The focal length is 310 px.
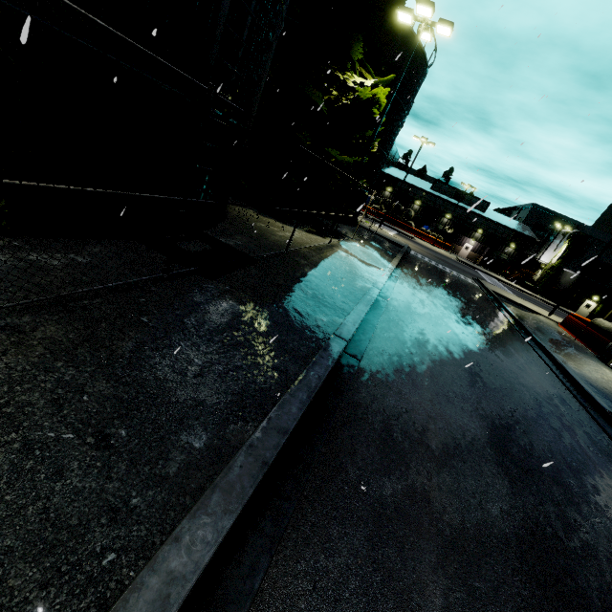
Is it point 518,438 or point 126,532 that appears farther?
point 518,438

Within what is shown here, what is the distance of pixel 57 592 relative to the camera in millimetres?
2027

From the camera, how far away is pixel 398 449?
4289mm

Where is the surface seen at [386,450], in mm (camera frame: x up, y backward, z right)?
(-1979, -4180, 1104)

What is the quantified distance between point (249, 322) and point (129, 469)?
314cm

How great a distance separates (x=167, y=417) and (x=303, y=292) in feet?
17.7

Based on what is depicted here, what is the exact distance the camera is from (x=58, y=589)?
204cm

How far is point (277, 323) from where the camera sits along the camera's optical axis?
6.25 metres

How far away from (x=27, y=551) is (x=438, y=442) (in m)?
4.86

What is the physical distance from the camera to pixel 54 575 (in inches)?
82.2

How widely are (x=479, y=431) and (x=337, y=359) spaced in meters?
3.01

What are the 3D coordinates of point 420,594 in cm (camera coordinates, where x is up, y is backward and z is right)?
(-259, -275, 103)

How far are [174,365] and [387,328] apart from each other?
583cm

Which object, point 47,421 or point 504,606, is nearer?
point 47,421

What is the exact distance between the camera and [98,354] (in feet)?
11.8

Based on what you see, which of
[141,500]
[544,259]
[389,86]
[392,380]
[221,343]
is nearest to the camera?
[141,500]

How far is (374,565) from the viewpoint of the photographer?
280 centimetres

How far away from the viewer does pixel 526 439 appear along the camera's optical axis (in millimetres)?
6066

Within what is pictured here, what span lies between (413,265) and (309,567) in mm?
20935

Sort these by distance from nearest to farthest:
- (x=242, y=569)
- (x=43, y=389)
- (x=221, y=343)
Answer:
(x=242, y=569), (x=43, y=389), (x=221, y=343)

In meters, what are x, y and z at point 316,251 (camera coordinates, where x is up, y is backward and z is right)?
(2.26, -12.55, 0.45)

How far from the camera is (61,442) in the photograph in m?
2.66

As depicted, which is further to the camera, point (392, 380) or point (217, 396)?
point (392, 380)
